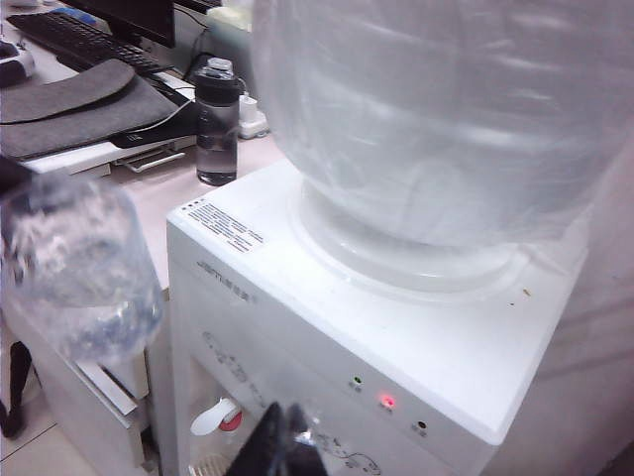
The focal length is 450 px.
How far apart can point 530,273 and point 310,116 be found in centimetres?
23.4

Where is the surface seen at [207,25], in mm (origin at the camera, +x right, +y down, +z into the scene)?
(-270, -496, 1063)

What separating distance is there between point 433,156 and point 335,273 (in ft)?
0.42

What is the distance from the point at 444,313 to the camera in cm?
32.7

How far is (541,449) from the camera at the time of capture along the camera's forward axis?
0.61 meters

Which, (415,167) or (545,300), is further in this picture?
(545,300)

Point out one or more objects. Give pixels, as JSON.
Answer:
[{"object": "mug", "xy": [80, 267]}, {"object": "large clear bottle", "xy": [436, 118]}, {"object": "hot water outlet", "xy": [227, 416]}]

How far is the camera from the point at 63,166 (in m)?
0.68

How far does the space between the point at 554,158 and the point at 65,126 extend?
29.19 inches

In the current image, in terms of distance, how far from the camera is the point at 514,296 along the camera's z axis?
354mm

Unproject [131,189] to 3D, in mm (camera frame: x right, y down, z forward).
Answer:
(-320, -78, 756)

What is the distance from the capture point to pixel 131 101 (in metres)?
0.82

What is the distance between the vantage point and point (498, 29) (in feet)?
0.69

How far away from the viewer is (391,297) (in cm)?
33.2

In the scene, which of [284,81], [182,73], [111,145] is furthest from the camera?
[182,73]

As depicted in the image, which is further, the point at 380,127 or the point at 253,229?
the point at 253,229

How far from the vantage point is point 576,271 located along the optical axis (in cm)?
40.0

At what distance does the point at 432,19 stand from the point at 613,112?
10.6cm
